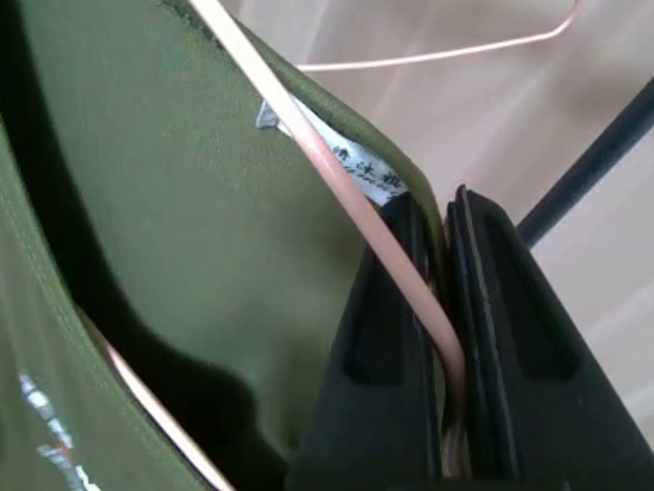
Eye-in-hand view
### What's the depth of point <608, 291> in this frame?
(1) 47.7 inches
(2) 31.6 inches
2

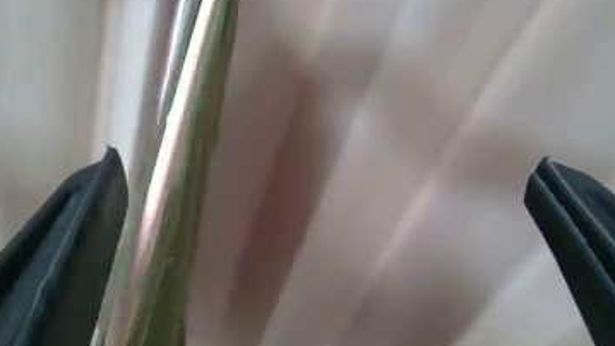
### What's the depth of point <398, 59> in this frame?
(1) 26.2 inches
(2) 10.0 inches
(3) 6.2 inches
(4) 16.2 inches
4

